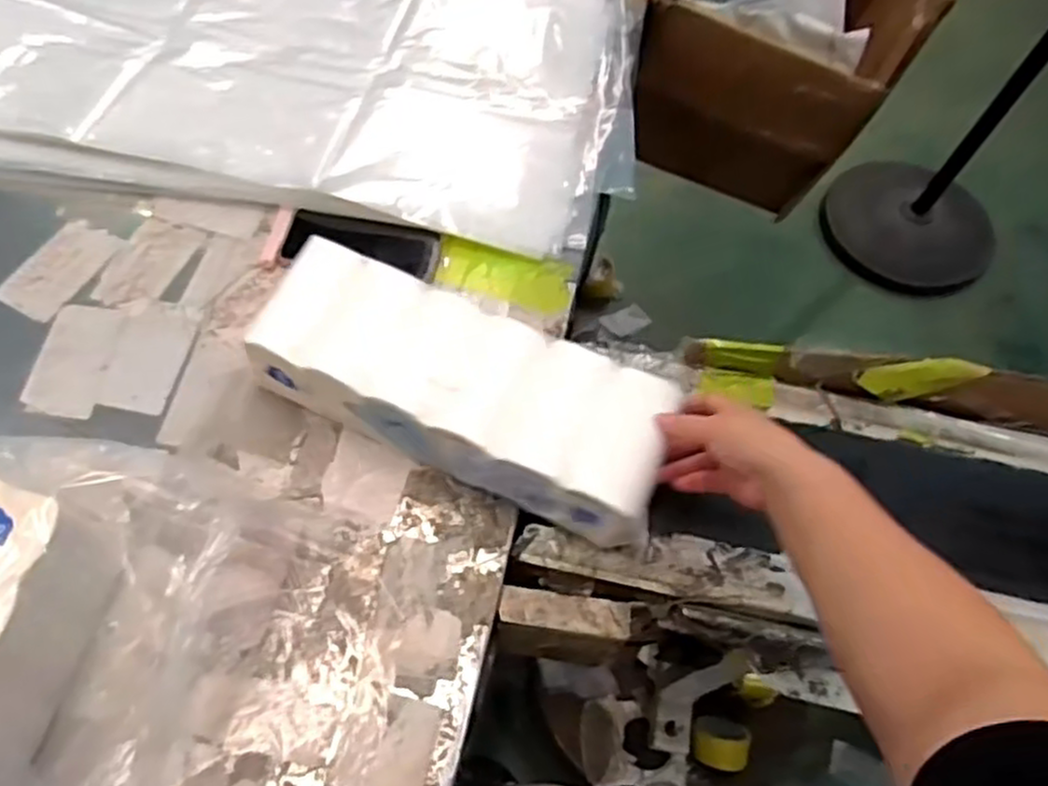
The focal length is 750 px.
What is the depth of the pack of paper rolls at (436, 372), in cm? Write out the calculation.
Edges: (266, 302), (655, 478)
Actual span ≈ 38.4 cm
Span in pixels = √((655 − 266)² + (478 − 302)²) = 427 px
Depth = focal length × actual span ÷ span in pixels = 750 × 38.4 ÷ 427 = 67.4 cm
